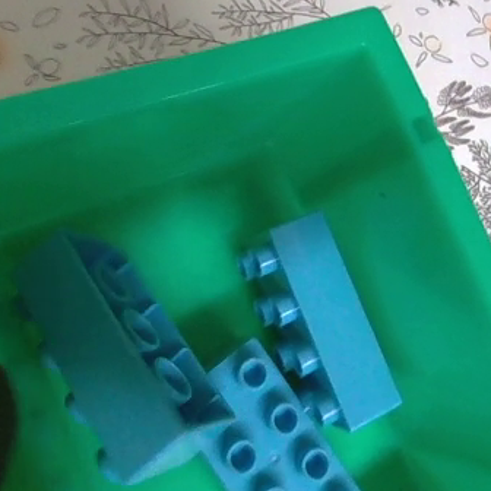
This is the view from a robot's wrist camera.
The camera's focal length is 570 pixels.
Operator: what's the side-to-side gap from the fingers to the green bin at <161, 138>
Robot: It comes to 1.2 in to the left.
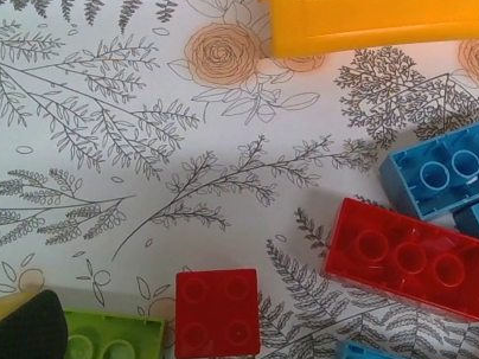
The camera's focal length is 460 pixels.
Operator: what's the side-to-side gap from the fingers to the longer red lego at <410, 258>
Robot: It comes to 2.0 in to the right.
